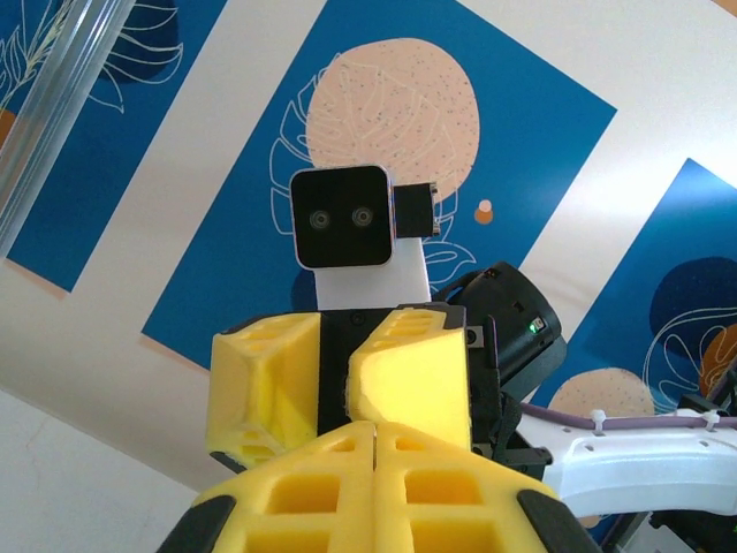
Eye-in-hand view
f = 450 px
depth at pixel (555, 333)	25.4 centimeters
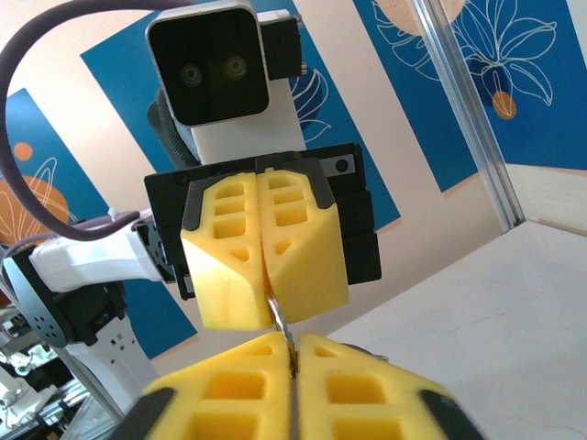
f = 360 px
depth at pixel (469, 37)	68.8 centimeters
